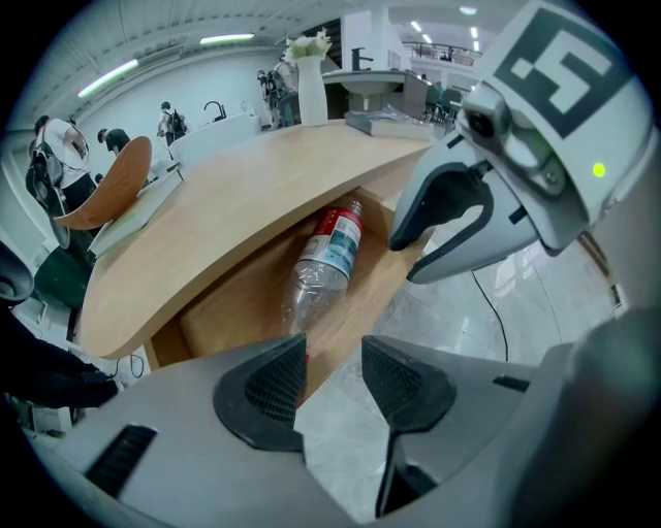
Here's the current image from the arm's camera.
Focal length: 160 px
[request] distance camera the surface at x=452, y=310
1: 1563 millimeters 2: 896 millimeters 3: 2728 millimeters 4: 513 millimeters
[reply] 4: 513 millimeters
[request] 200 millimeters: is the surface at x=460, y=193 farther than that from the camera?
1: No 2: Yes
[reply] 1: No
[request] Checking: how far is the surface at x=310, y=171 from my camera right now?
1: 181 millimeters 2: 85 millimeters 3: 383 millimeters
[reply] 1: 181 millimeters
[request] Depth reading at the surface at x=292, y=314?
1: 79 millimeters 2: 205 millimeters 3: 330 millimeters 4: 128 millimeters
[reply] 4: 128 millimeters
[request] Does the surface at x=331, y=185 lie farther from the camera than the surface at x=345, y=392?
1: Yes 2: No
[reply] 2: No
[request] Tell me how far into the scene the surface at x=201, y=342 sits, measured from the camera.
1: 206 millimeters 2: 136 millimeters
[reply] 2: 136 millimeters
